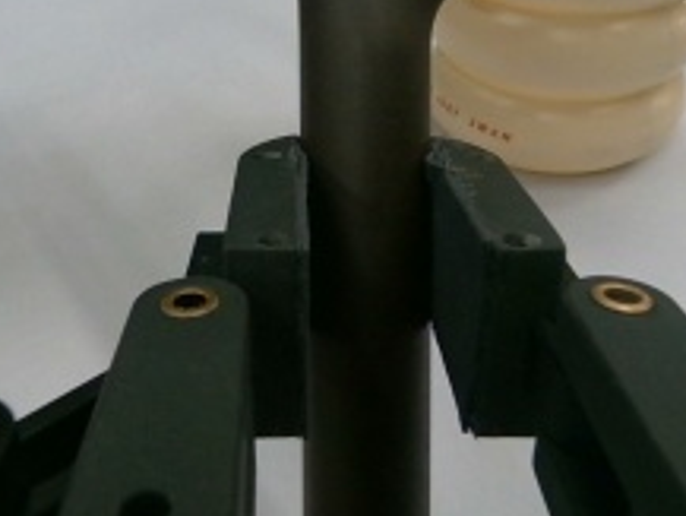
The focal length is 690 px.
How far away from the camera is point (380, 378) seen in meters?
0.102

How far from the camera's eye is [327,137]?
9.7cm

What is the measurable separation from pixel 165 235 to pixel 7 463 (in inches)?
7.54

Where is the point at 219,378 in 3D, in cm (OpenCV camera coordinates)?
(-1.1, 1.1, 6.3)

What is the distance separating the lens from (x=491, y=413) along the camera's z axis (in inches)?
3.33

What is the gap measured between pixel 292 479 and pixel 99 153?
0.172m

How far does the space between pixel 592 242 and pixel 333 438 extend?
0.165m

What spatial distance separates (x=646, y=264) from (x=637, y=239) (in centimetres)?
1.3

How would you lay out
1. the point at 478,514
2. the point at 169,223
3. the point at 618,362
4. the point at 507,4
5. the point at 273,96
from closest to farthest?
the point at 618,362 < the point at 478,514 < the point at 507,4 < the point at 169,223 < the point at 273,96

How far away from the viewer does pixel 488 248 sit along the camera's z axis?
0.254 feet

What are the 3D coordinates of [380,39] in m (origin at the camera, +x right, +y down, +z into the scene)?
(0.005, -0.029, 0.090)

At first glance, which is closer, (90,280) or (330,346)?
(330,346)

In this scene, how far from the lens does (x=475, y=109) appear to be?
25.5cm

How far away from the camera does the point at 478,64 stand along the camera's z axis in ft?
0.797

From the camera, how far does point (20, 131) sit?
301mm

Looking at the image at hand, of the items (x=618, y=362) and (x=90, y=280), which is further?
(x=90, y=280)

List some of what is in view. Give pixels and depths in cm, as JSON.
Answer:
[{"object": "pot", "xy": [576, 39], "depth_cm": 22.2}]

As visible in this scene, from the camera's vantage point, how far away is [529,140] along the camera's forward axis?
250mm
